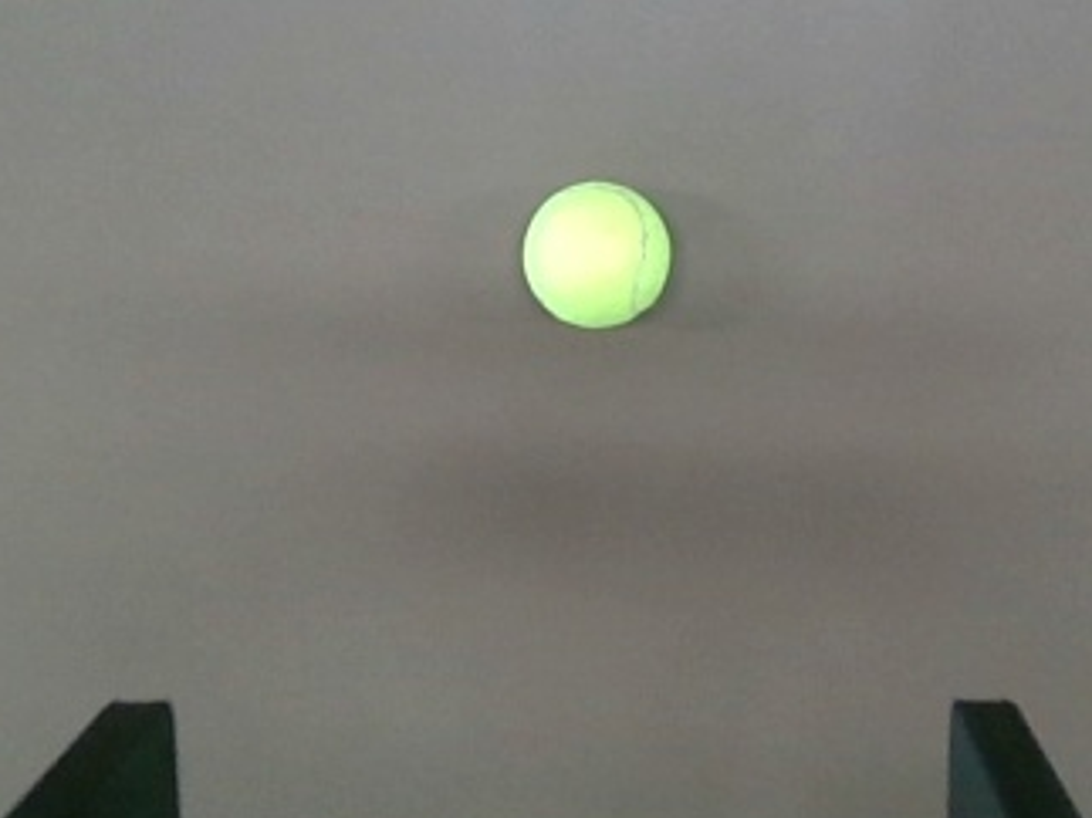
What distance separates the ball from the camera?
57.0cm
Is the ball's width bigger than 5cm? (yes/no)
Yes
